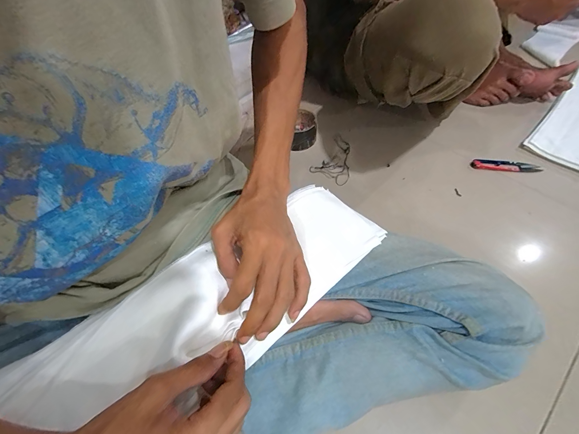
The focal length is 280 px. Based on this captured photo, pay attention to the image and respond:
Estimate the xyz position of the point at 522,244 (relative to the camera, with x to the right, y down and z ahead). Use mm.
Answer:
(372, 43, 446)

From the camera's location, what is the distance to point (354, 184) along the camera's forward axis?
0.538m

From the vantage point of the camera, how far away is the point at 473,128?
2.048 feet

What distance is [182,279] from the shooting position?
0.272 metres

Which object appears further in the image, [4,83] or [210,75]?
[210,75]

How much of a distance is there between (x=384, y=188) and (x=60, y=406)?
50.9 centimetres

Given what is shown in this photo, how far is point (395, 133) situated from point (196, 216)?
0.551 m

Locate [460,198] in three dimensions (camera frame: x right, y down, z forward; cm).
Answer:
(30.8, -3.4, 50.5)

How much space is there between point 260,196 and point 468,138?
0.530 metres

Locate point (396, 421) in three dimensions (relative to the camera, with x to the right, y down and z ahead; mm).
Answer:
(123, 235, 322)

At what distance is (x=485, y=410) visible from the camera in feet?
1.050

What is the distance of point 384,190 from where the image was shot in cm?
51.9

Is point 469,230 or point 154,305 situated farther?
point 469,230

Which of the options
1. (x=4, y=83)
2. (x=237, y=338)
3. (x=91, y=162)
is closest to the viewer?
(x=4, y=83)

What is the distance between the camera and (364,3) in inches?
17.80

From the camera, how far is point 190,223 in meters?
0.294

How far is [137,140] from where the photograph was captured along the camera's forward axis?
200mm

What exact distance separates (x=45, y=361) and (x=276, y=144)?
0.295 metres

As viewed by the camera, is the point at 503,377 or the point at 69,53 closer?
the point at 69,53

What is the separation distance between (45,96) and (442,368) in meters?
0.378

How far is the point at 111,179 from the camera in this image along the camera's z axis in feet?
0.682

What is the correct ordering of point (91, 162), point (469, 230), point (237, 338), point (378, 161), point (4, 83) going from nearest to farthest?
point (4, 83), point (91, 162), point (237, 338), point (469, 230), point (378, 161)

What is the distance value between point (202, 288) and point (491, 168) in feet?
1.876
